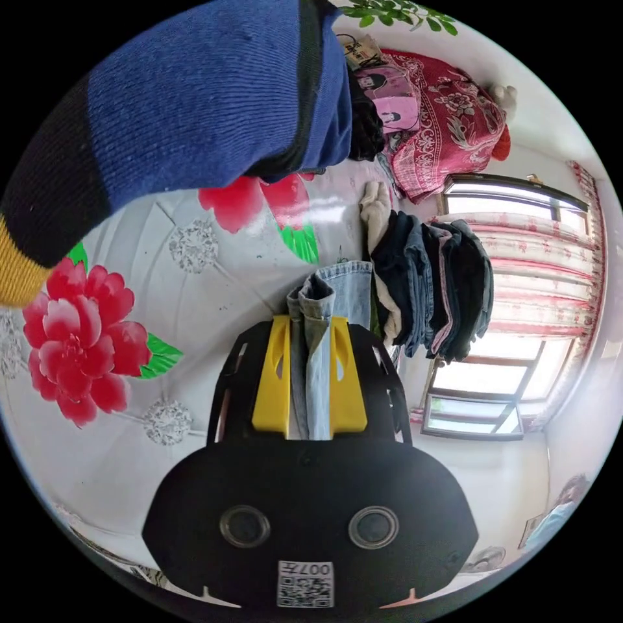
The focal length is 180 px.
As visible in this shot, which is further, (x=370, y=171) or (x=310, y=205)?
(x=370, y=171)

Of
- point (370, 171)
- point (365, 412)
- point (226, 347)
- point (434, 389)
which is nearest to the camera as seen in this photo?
point (365, 412)

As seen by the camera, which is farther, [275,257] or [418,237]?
[418,237]

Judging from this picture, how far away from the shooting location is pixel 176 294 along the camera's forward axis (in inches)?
3.54

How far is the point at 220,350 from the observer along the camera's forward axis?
119 millimetres

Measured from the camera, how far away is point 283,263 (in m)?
0.168

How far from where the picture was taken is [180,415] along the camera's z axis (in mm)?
90

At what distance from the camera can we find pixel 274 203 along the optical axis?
0.147 meters

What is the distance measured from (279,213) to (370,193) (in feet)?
1.163

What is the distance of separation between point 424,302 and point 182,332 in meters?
0.458

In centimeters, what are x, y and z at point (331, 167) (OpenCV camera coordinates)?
(2.9, -24.1, 23.5)

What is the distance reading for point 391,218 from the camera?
1.471 feet

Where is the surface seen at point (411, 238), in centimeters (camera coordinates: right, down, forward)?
(21.2, -17.1, 34.5)

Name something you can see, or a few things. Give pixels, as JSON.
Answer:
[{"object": "blue knit garment", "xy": [195, 97]}]

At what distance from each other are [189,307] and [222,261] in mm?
39

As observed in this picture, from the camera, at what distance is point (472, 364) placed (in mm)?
1684

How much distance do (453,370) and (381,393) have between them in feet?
8.353

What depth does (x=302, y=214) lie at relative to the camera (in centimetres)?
18.6
